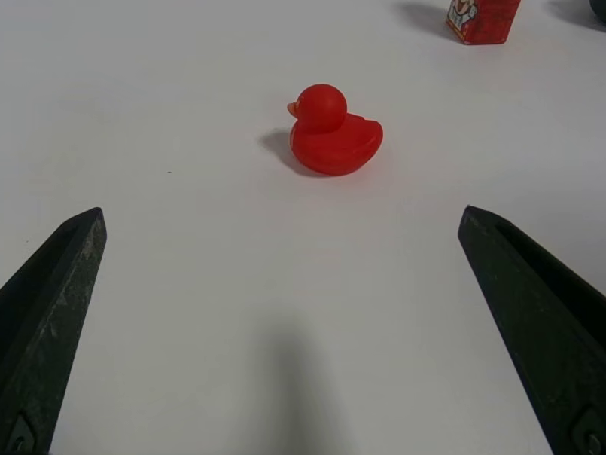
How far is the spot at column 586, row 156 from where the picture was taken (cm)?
It's 35.3 cm away.
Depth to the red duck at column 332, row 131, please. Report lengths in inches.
The depth is 12.3 in.
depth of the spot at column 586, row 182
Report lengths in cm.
Looks like 33.4 cm.
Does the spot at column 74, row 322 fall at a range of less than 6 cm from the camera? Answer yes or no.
no
